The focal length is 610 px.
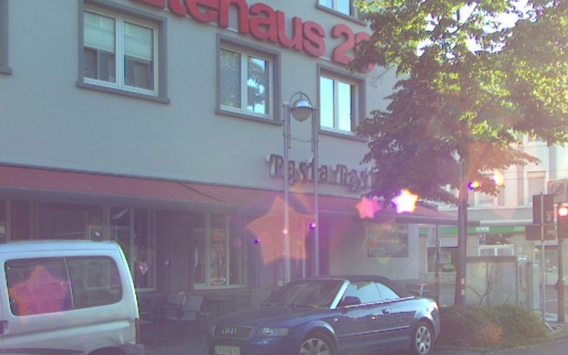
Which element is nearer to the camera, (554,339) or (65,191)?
(65,191)

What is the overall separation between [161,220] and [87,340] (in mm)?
6327

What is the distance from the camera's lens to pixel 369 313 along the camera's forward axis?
9.25m

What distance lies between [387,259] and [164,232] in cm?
788

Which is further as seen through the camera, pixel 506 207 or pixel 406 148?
pixel 506 207

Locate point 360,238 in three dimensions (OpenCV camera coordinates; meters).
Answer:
(2.05, 1.61, 17.05)

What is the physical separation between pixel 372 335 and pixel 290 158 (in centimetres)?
667

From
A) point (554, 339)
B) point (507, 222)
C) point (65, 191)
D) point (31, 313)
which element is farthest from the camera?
point (507, 222)

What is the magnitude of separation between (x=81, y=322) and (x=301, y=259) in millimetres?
11160

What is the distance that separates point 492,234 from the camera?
42672 mm

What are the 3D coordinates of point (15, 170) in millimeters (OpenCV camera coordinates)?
(-4259, -140, 9263)

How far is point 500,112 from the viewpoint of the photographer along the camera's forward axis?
12.2 m

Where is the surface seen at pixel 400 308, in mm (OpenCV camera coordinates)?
(1814, 2012, 9870)

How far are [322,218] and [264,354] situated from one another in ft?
26.8

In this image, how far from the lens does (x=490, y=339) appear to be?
462 inches

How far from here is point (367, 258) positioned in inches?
678

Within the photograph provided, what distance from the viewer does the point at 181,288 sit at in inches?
484

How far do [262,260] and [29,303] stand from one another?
26.7 ft

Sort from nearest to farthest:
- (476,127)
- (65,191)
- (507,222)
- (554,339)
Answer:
(65,191)
(554,339)
(476,127)
(507,222)

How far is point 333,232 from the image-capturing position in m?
16.2

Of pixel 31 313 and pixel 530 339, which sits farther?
pixel 530 339

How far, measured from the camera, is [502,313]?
12.6 metres

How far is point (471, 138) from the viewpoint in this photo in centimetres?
1420
